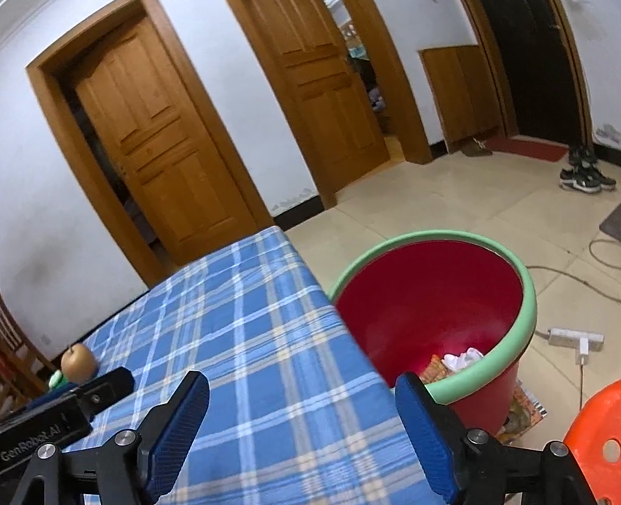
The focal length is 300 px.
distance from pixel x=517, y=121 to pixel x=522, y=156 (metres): 0.8
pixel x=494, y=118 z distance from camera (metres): 2.2
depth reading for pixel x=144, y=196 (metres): 2.1
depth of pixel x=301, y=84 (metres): 2.0
